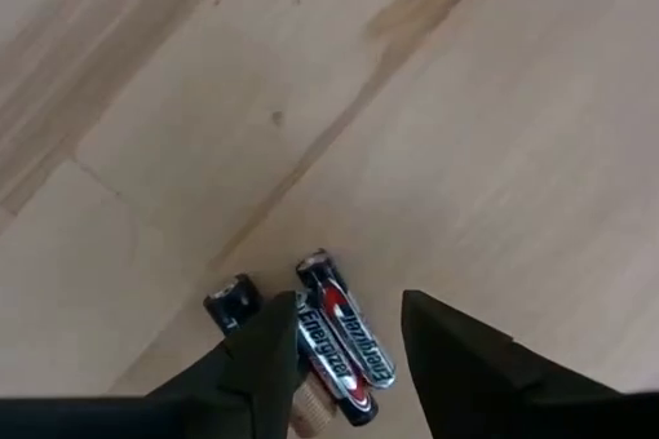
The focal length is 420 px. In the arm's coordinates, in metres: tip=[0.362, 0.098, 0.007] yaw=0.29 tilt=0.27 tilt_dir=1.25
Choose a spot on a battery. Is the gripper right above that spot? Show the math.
Battery: at (318, 271)
Going straight down, the gripper lands at: (344, 301)
Gap right in the image ≈ -0.007 m
Gap up in the image ≈ 0.007 m
Image right, in the arm's axes = (cos(yaw), sin(yaw)) = (cos(0.29), sin(0.29)) = (0.958, 0.286)
Image up, in the arm's axes = (-sin(yaw), cos(yaw)) = (-0.286, 0.958)
Move = gap right * image right + gap up * image up = -0.007 * (0.958, 0.286) + 0.007 * (-0.286, 0.958) = (-0.009, 0.005) m
Goal = tip + move = (0.362, 0.098) + (-0.009, 0.005) = (0.353, 0.103) m
Length of the move = sqrt((-0.009)^2 + 0.005^2) = 0.010 m
Lined up (within 0.02 m)? 0.010 < 0.02, so yes
